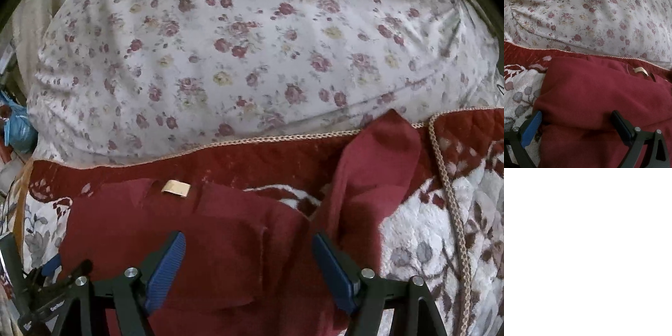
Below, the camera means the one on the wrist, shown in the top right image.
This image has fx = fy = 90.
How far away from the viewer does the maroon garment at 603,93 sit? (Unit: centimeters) 12.8 cm.
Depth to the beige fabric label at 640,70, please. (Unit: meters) 0.205 m.
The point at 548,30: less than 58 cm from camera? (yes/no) Yes.
